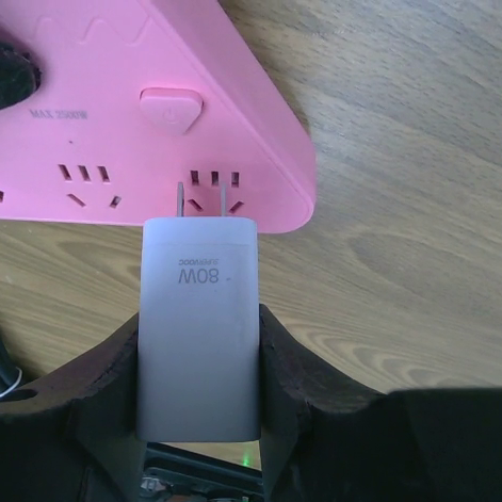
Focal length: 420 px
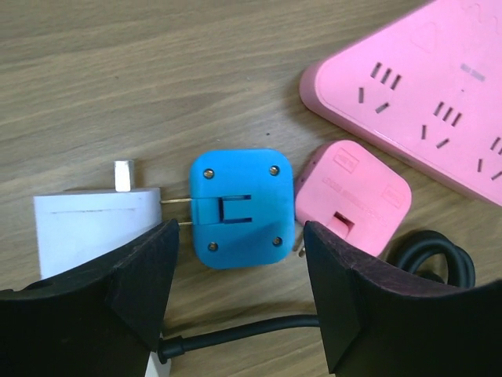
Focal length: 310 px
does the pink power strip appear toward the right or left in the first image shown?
left
